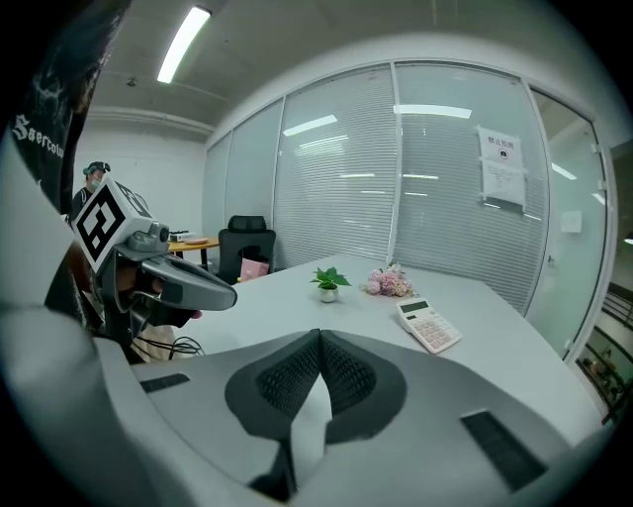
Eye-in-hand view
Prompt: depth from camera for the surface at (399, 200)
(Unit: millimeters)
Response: 843 mm

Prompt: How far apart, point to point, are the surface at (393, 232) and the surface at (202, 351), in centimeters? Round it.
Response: 102 cm

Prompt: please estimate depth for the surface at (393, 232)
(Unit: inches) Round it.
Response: 35 in

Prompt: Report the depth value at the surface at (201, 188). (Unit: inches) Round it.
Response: 95 in

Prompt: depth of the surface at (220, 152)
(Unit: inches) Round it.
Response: 77 in

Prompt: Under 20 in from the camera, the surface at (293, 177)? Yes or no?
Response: no

